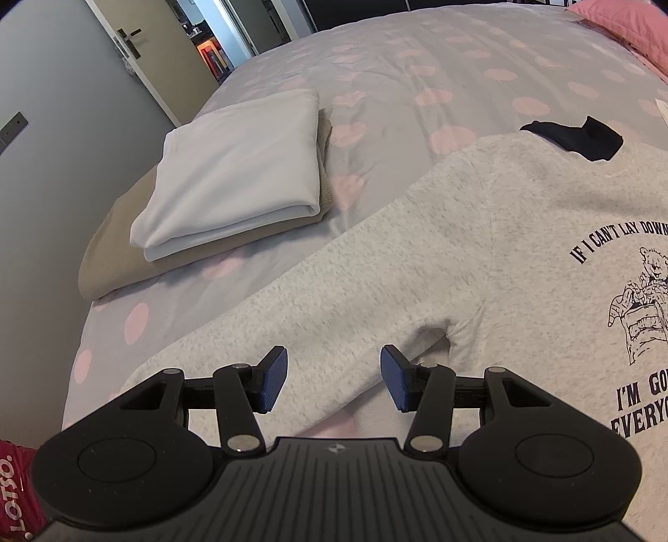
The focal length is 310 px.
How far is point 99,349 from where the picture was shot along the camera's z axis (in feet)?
1.42

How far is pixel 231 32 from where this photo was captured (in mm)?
2246

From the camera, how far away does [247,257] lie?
0.39m

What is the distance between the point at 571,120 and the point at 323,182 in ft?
1.37

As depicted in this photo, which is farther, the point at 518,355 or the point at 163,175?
the point at 163,175

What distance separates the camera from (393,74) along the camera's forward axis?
565 mm

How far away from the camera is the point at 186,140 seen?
44.1 cm

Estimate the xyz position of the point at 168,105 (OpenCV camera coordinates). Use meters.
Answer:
(-0.998, -1.055, 1.462)

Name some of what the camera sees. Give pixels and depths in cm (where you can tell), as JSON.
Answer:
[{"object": "grey bedsheet", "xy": [417, 62], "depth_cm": 57.2}, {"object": "dark lever handle", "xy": [125, 37]}, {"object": "door", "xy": [138, 54], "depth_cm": 115.7}]

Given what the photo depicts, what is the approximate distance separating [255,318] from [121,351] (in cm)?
28.8

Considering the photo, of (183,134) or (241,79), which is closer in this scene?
(183,134)

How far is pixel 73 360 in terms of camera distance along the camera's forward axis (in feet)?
3.34

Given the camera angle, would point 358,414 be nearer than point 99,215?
Yes

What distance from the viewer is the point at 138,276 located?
43.7cm

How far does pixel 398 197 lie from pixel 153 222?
0.32 m

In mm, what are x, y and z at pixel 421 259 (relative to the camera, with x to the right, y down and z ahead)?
(79, -21, 286)

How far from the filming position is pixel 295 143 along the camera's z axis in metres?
0.37

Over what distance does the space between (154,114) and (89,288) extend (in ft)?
4.92
